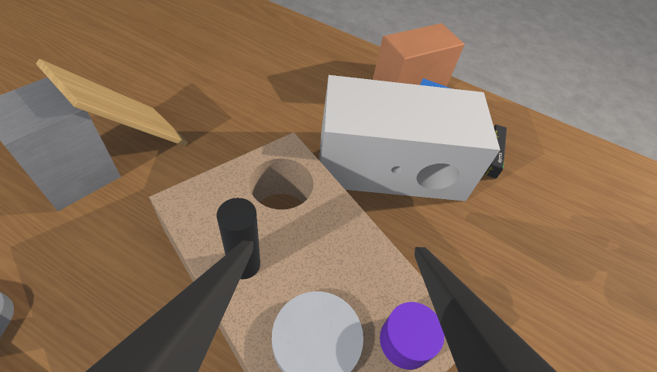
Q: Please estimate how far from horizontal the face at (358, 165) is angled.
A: roughly 90 deg
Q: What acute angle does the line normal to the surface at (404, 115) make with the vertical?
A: roughly 0 deg
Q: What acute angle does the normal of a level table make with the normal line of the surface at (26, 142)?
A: roughly 90 deg
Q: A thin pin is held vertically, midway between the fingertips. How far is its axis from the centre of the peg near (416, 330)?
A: roughly 5 centimetres
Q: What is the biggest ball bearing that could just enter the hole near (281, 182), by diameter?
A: roughly 5 centimetres
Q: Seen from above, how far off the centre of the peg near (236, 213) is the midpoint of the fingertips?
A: roughly 6 centimetres
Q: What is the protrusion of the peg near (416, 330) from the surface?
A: roughly 2 centimetres
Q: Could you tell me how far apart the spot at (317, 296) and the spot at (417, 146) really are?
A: roughly 14 centimetres
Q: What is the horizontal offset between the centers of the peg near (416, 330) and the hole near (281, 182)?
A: roughly 14 centimetres
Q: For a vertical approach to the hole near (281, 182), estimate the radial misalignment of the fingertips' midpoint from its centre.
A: roughly 10 centimetres
